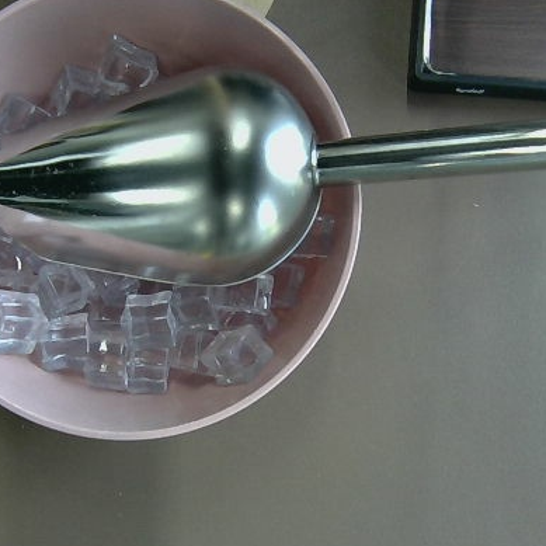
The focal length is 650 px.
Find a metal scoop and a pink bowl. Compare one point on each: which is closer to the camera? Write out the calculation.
Metal scoop: pixel (188, 184), depth ~ 26.4 cm
Pink bowl: pixel (17, 51), depth ~ 29.8 cm
Comparison: 26.4 < 29.8
Closer: metal scoop
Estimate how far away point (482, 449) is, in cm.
37.0
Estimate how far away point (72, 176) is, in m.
0.275
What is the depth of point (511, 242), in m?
0.374
